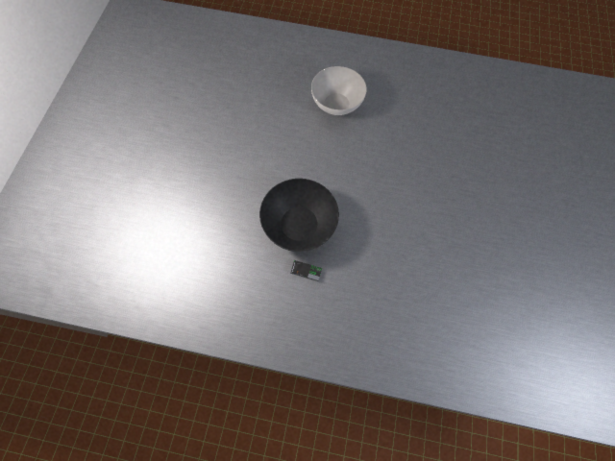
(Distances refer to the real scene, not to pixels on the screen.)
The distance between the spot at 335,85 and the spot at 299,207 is 13.3 inches.
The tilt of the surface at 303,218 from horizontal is 0°.
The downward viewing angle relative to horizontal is 69°.
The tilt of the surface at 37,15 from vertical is 0°.
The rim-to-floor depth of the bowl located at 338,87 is 2.1 inches.
